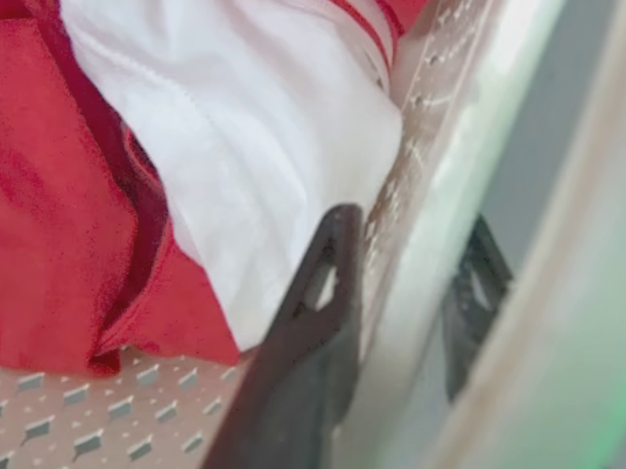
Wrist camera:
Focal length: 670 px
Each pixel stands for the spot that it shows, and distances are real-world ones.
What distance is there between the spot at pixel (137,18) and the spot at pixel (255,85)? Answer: About 0.036 m.
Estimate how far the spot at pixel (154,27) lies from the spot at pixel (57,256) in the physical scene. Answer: Roughly 0.068 m in a straight line.
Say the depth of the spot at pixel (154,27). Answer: Somewhere near 0.173 m.
